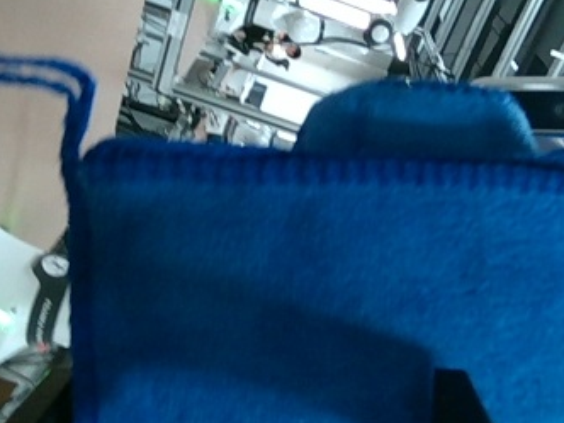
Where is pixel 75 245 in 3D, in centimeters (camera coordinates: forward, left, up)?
(13.6, 4.2, -0.7)

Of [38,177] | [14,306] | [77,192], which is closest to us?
[77,192]

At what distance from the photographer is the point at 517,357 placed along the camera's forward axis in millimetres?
148

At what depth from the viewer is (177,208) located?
13.7cm

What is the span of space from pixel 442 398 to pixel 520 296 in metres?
0.029

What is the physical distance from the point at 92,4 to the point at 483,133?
3.402 ft

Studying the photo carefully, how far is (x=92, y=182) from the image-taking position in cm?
13.4

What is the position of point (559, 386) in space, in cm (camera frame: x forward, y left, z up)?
(15.0, -6.3, -4.0)

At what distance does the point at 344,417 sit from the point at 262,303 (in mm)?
32

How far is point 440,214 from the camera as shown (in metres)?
0.141

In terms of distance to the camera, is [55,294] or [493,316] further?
[55,294]

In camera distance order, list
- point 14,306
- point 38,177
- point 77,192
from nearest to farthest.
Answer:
point 77,192 < point 14,306 < point 38,177

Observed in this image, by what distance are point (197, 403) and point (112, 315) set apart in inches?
1.04

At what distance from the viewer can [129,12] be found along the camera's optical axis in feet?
4.339

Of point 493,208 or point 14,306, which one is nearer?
point 493,208

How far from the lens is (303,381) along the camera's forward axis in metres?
0.147

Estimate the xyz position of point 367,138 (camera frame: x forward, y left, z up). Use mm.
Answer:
(150, -20, 17)

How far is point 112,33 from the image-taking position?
4.081 ft

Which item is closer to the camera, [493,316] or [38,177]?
[493,316]

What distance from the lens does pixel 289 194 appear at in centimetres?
13.9

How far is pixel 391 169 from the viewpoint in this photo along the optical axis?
13.9 cm

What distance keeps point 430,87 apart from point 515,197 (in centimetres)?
3.3

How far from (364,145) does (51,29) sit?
2.903 feet
